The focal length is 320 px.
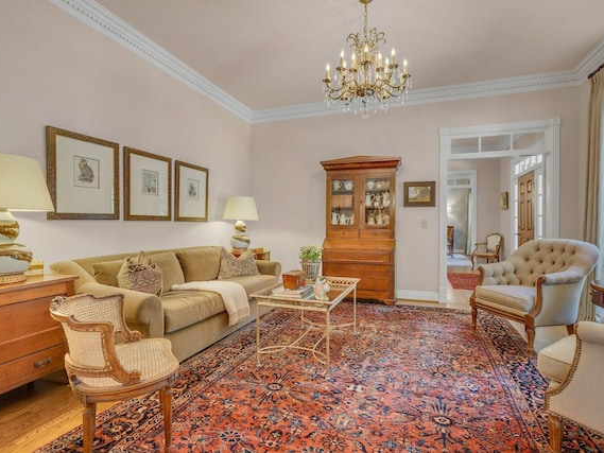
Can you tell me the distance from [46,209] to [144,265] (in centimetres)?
87

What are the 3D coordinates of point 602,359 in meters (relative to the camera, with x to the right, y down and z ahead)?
(1.26, 0.56, 1.32)

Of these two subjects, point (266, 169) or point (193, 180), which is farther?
point (266, 169)

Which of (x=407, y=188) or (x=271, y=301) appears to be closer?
(x=271, y=301)

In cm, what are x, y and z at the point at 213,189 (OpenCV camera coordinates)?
(-121, -51, 444)

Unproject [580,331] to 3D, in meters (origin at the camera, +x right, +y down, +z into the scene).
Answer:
(1.20, 0.45, 1.36)

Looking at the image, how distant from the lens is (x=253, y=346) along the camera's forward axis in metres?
2.83

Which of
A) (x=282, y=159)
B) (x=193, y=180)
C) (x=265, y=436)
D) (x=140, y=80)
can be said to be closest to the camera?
(x=265, y=436)

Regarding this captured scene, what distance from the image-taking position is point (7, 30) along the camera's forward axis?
88.3 inches

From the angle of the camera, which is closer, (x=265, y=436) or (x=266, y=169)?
(x=265, y=436)

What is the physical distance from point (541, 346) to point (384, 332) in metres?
1.35

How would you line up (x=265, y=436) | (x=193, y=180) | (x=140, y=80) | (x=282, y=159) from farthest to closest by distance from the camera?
(x=282, y=159) > (x=193, y=180) > (x=140, y=80) > (x=265, y=436)

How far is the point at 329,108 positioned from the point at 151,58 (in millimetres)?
2503

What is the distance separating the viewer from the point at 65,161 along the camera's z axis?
8.51 feet

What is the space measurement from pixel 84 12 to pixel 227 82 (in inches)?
67.4

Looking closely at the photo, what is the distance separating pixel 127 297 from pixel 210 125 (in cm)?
283

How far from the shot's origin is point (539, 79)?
3.97m

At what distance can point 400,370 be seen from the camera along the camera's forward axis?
7.77ft

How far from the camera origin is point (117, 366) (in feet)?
4.58

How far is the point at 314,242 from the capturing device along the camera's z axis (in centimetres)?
500

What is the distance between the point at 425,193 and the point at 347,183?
1093 millimetres

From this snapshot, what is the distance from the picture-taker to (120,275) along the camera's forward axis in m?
2.53

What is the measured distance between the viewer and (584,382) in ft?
4.49
